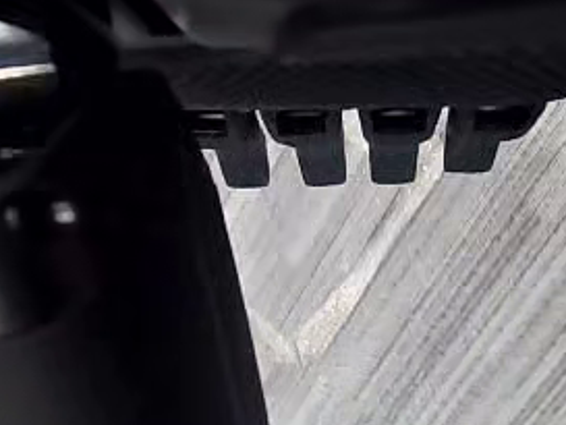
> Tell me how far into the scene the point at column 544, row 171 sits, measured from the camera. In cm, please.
54.5 centimetres
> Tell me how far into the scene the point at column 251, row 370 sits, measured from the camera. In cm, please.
10.2 centimetres
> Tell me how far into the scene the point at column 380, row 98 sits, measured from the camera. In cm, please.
7.7 centimetres
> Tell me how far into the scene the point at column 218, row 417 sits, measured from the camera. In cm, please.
8.6 centimetres
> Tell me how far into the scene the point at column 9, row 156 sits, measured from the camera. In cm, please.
6.9 centimetres
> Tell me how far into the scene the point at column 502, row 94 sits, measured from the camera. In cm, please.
7.5 centimetres
